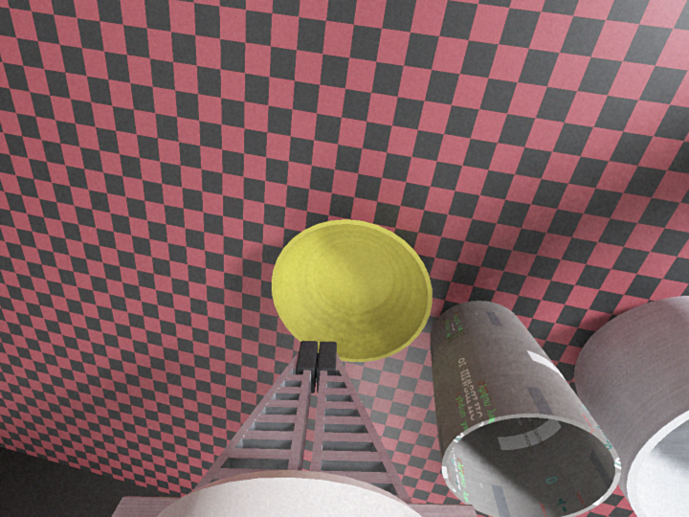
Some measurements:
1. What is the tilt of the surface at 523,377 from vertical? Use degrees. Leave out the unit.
1
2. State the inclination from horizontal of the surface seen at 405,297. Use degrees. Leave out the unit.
44
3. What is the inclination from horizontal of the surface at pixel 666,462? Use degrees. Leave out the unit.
80
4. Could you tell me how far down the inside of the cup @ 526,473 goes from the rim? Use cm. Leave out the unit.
10.8
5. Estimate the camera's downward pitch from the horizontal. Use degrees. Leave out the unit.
65
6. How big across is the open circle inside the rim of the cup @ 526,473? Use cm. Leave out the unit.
8.1
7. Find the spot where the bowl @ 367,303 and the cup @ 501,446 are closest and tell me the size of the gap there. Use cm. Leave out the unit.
1.8
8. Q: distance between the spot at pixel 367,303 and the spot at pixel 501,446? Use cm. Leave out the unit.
13.9
